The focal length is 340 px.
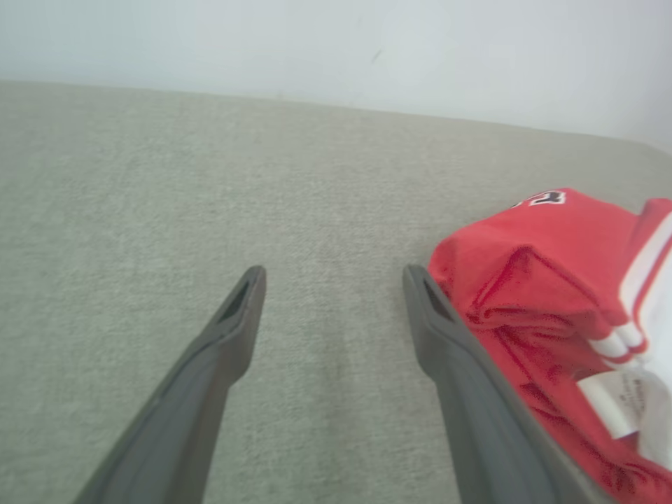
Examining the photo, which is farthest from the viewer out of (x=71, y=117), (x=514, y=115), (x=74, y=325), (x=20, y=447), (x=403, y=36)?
(x=514, y=115)

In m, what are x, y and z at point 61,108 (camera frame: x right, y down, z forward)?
(-0.202, -0.106, 0.241)

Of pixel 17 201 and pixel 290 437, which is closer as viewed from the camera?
pixel 290 437

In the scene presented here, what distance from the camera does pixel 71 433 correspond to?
4.65 inches

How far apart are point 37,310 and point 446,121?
0.360 m

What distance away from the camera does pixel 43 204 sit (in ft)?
0.584

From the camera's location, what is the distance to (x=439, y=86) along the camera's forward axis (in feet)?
1.653

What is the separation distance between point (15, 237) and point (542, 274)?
0.248 m

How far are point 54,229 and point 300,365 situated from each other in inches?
5.76

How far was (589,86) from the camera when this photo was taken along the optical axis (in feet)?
1.795

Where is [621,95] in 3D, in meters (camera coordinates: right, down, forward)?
(0.488, -0.268, 0.571)

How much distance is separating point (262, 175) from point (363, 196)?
70mm

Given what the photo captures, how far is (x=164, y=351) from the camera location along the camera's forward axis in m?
0.142

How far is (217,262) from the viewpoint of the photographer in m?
0.176

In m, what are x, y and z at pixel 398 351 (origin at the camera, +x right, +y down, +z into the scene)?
(0.031, 0.049, 0.165)

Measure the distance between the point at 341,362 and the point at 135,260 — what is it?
0.115 metres

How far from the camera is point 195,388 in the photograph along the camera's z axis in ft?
0.217

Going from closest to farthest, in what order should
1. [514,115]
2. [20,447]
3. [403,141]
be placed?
[20,447]
[403,141]
[514,115]

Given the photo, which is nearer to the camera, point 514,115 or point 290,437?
point 290,437

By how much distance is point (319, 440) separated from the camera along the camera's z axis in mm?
134

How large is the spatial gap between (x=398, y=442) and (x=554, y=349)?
0.083m

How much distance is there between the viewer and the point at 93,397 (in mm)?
126

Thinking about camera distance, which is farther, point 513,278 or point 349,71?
point 349,71
